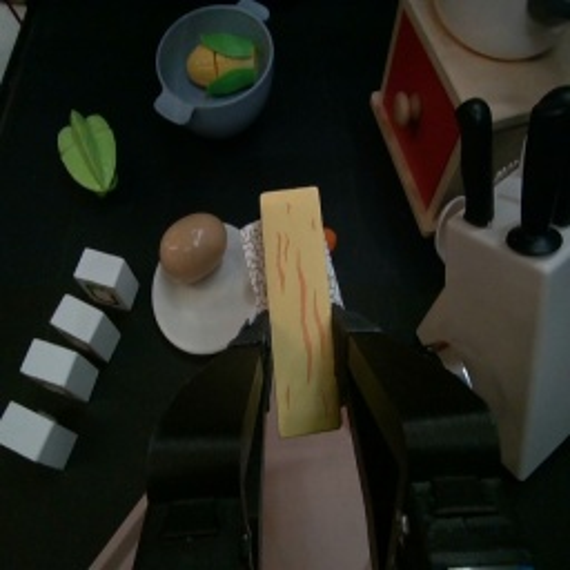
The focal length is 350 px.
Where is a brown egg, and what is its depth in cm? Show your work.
Location: (194, 243)
Endpoints: (159, 249), (223, 249)
Size in the image = 223 − 159 = 64 px
Real size ≈ 5.2 cm
Distance = focal length × real size ÷ size in the image = 350 × 5.2 ÷ 64 = 28.4 cm
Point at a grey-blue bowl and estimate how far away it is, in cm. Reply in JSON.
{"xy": [219, 70], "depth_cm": 38.0}
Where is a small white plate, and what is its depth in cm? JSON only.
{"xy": [179, 319], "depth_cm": 29.4}
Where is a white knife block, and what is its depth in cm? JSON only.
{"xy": [510, 315], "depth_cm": 20.8}
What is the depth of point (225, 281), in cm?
30.8
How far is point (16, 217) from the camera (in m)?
0.34
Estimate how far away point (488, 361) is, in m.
0.23
